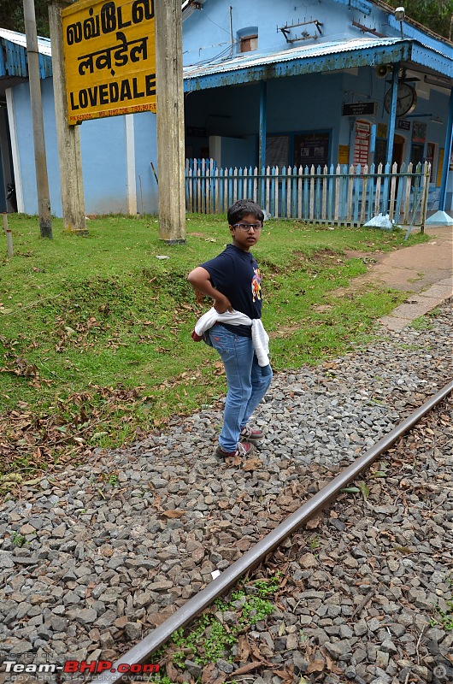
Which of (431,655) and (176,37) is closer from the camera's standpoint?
(431,655)

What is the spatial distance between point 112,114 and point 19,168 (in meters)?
6.47

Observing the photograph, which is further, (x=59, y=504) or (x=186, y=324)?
(x=186, y=324)

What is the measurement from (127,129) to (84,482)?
12.4m

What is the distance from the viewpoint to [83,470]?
4051 mm

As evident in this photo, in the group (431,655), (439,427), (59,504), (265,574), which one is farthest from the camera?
(439,427)

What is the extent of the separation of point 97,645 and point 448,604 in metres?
1.74

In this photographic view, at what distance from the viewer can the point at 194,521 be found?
345 cm

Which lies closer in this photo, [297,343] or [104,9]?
[297,343]

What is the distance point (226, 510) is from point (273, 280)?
567 centimetres

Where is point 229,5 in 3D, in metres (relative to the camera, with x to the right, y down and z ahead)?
(0.11, -12.07, 19.92)

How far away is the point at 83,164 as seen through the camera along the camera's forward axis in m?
13.8

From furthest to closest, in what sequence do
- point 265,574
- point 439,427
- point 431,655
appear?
point 439,427 > point 265,574 > point 431,655

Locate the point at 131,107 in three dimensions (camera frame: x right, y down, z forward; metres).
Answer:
(-1.52, -3.73, 8.84)

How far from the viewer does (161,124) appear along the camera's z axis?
850 cm

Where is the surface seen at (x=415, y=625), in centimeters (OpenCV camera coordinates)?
(92, 138, 270)

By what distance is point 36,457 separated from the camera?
418 centimetres

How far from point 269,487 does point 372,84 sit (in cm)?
1721

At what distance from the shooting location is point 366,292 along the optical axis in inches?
353

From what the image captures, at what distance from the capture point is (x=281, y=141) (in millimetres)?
18500

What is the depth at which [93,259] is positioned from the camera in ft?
27.0

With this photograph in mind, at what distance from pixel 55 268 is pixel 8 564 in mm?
5262

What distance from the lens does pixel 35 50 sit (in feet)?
28.4
